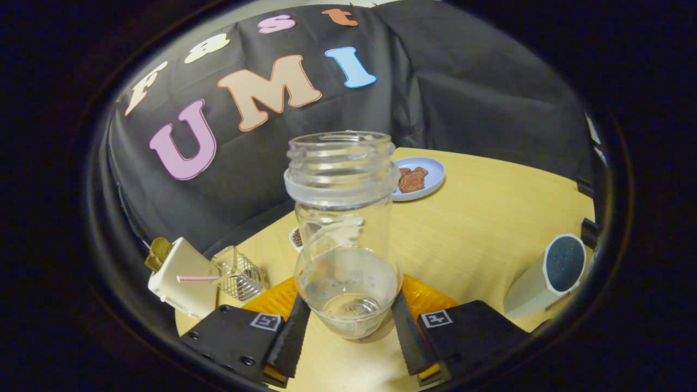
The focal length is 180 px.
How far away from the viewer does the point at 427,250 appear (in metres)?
0.249

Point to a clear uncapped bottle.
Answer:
[344,234]

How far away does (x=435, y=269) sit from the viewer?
0.216m

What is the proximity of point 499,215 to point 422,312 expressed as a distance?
288 millimetres

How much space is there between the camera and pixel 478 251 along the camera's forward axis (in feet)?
0.692

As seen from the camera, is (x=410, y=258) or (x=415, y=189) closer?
(x=410, y=258)

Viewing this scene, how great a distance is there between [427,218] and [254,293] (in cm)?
34.6

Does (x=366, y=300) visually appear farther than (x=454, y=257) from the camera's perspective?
No

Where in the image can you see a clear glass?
(238, 272)

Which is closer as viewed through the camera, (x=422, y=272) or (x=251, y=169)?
(x=422, y=272)

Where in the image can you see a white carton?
(182, 277)

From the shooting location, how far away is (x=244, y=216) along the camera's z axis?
1.815 feet

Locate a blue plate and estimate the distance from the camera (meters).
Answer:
(433,177), 0.407 meters

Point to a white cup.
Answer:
[544, 277]

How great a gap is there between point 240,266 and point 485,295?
390 mm

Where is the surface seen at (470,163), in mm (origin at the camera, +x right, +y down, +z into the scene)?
(334, -129, 424)

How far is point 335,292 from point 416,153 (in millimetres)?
601

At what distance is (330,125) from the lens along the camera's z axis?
59.0 cm

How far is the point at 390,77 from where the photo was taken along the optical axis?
0.628 metres

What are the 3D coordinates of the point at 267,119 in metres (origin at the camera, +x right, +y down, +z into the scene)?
(-0.287, -0.316, 0.479)

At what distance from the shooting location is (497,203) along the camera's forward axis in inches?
10.68

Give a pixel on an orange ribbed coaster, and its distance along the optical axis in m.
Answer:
[275,299], 0.091 m

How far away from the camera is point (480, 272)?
0.181m
